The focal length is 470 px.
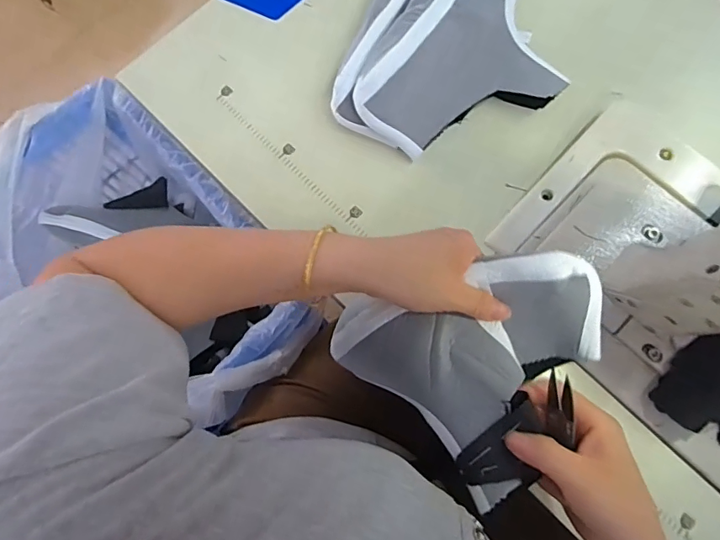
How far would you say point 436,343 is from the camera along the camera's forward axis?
0.357 metres

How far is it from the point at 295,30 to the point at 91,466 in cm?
48.6

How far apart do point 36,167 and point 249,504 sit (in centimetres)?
68.5

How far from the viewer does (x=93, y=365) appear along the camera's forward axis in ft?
0.815

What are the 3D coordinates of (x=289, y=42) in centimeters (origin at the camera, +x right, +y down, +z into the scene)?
(-7.8, -25.3, 53.0)

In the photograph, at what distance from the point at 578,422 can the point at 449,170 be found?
27.0 cm

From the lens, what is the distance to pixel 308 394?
564 millimetres

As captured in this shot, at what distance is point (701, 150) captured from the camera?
0.455m

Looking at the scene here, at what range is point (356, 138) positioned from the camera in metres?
0.498

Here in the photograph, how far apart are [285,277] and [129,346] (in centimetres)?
11.5

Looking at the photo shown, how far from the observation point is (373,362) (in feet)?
1.308

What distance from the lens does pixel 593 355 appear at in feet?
1.193

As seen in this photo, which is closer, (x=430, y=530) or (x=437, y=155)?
(x=430, y=530)

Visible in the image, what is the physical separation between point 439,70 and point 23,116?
0.587m

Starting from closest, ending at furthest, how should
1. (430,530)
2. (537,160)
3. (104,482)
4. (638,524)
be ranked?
(104,482)
(430,530)
(638,524)
(537,160)

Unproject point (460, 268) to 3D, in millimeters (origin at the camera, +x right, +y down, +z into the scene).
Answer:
(72, -1, 337)

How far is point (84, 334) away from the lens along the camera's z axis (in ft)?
0.875

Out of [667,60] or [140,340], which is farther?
[667,60]

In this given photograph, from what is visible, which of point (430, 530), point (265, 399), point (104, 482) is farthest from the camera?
point (265, 399)

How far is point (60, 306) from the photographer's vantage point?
282 mm

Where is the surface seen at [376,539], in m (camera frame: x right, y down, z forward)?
(0.009, 0.139, 0.242)

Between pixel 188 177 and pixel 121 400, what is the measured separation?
19.49 inches

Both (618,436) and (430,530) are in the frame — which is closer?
(430,530)
